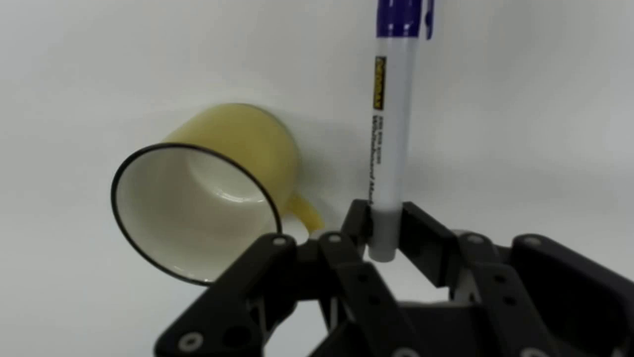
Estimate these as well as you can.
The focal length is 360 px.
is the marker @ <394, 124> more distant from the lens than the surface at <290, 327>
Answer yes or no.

yes

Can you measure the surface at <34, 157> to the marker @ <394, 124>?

~0.303 meters

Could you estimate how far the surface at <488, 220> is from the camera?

Close to 0.280 meters.

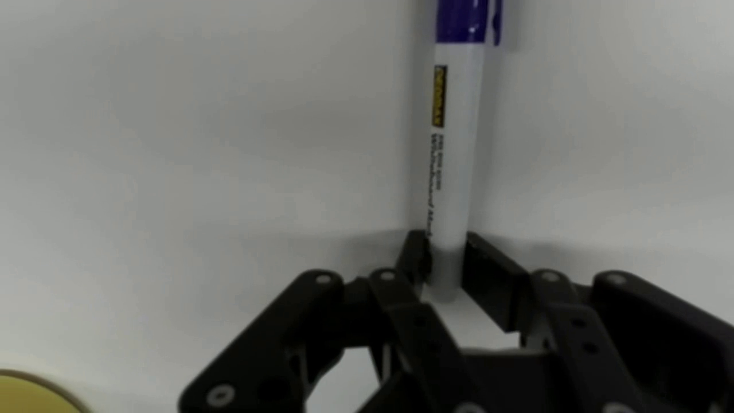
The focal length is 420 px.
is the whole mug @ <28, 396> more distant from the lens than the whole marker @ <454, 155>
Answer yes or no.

yes

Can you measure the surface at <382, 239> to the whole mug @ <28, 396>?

~0.175 meters

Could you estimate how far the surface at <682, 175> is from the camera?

Close to 0.157 meters.

